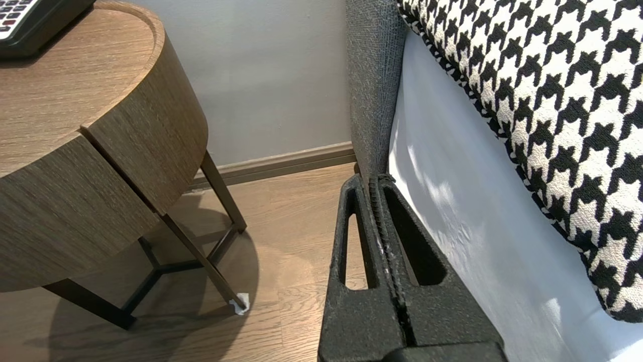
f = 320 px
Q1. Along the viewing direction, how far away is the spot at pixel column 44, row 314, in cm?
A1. 75.6cm.

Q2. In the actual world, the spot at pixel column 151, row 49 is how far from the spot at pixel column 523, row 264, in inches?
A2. 16.5in.

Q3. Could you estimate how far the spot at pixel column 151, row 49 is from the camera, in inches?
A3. 13.9in.

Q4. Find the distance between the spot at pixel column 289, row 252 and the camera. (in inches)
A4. 32.2in.

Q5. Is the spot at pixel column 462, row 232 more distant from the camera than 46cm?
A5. No.

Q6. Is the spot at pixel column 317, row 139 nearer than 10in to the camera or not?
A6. No.

